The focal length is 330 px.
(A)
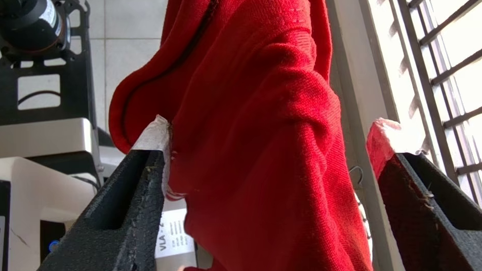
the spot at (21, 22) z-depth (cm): 45.3
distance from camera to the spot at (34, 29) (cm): 47.2
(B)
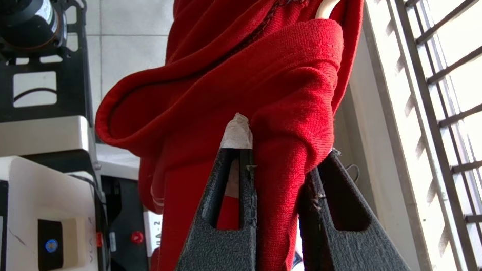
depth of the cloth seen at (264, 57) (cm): 15.2
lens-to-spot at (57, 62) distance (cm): 52.7
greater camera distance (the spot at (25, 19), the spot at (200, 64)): spot at (25, 19)
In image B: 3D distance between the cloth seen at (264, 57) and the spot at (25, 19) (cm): 44.3
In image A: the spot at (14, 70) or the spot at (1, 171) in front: spot at (1, 171)
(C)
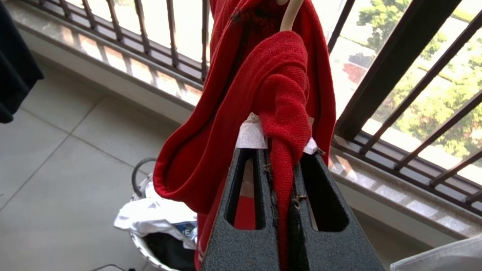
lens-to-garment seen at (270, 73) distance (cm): 13.1
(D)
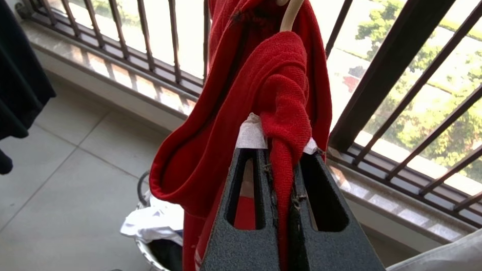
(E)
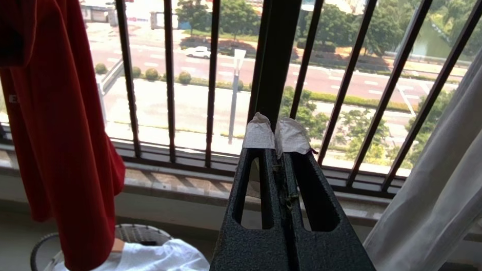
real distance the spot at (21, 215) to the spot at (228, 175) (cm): 90.2
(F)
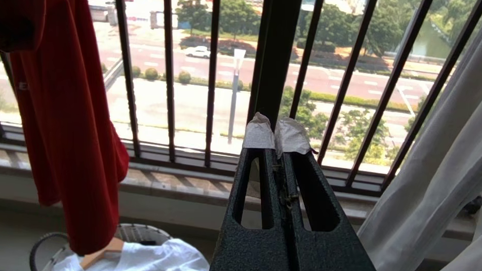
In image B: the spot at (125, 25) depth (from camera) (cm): 122.4
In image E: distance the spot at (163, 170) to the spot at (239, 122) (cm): 35.0
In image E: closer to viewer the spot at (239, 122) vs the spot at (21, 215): spot at (239, 122)
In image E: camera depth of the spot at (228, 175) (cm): 120.5
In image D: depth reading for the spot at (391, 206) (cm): 126.0
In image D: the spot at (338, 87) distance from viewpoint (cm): 106.0
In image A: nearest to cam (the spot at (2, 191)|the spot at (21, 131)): spot at (2, 191)
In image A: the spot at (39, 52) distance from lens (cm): 51.1
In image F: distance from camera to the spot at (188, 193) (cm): 119.7
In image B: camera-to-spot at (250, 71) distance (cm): 15.6
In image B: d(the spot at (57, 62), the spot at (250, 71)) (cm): 48.1
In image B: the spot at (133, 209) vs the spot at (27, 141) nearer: spot at (27, 141)
